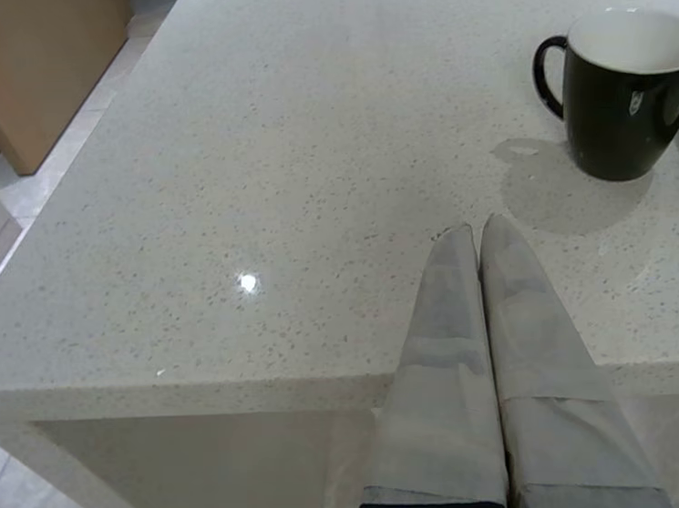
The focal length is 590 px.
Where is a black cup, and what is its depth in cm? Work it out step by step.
Position in the image: (634, 49)
Endpoints: (583, 169), (635, 10)
Size in the image = √((635 - 583)² + (169 - 10)²) = 167 px
True size ≈ 11.7 cm
Depth = focal length · true size / size in the image = 590 · 11.7 / 167 = 41.3 cm
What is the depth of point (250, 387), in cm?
35.3
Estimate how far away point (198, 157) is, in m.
0.506
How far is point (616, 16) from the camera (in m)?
0.421
